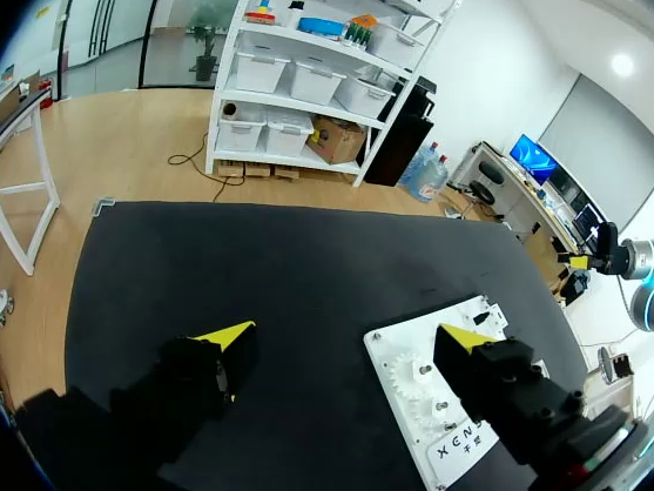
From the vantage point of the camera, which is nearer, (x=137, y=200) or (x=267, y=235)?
(x=267, y=235)

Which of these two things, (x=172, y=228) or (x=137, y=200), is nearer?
(x=172, y=228)

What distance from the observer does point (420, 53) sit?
1165 mm

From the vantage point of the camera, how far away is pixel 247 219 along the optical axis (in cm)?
34.6

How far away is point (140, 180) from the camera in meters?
1.158

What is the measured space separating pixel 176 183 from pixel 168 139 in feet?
1.872

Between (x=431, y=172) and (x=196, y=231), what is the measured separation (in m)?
2.008

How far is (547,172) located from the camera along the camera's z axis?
187.2cm

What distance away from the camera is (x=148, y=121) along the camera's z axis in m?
1.517

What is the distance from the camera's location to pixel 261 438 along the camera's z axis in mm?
177

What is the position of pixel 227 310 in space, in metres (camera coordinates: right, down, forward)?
(-0.111, 0.072, 0.251)

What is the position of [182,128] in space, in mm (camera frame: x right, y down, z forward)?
(-1200, -930, 1606)

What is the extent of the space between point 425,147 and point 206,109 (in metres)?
2.124

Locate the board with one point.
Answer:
(479, 450)

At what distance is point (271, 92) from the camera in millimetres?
1189

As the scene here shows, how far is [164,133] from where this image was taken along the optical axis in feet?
4.922

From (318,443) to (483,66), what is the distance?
8.671ft

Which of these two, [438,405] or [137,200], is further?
[137,200]
